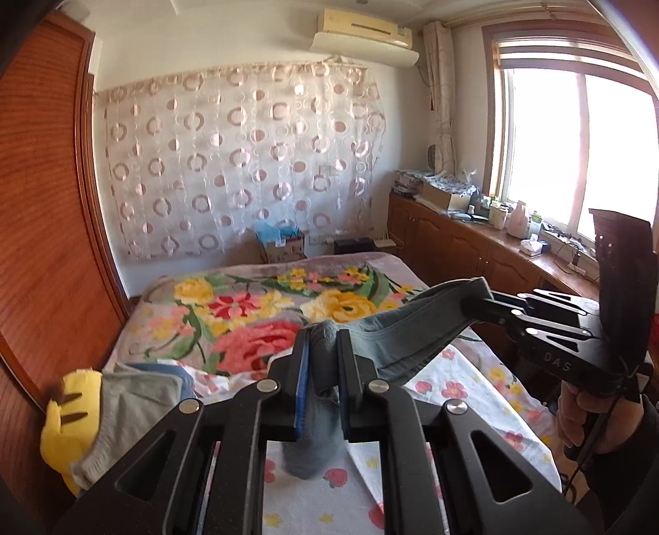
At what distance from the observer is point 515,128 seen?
117.3 cm

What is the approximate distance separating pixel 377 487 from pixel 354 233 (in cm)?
196.8

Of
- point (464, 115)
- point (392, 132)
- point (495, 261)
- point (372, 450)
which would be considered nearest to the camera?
point (372, 450)

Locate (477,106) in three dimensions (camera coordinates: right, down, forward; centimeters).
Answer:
(115.4, -126.6, 131.1)

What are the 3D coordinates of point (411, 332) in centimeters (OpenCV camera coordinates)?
(5.6, 3.6, 15.3)

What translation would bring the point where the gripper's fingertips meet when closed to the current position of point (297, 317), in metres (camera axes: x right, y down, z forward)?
(-0.099, 0.129, 0.869)

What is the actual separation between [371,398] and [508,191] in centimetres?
199.6

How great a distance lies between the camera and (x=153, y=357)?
71.2cm

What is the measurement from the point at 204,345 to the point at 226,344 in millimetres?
84

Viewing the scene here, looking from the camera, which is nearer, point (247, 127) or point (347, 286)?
point (347, 286)

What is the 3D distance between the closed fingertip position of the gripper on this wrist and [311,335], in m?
0.012

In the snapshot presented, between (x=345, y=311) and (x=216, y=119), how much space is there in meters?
1.523

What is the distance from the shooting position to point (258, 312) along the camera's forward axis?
3.303 feet

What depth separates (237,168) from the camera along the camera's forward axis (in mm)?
1618

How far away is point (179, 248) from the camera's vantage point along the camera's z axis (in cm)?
172.6

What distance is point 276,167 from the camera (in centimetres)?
170.8

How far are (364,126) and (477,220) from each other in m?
1.103

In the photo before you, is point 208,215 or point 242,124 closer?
point 242,124

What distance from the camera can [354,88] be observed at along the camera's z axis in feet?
5.068

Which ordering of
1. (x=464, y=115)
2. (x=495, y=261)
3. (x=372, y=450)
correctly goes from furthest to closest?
(x=464, y=115), (x=495, y=261), (x=372, y=450)

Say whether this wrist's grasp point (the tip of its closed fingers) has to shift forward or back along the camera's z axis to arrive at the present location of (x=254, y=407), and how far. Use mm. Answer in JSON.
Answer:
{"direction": "back", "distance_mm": 65}

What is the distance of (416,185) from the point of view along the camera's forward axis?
1801 millimetres

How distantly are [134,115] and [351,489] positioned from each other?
2.161 m

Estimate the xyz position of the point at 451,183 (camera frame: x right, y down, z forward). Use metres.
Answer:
(0.967, -0.702, 1.647)

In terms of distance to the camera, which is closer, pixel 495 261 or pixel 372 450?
pixel 372 450

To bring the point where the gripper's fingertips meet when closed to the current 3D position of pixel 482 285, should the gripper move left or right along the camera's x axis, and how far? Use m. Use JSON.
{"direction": "right", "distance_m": 0.124}

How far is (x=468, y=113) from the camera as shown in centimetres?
140.9
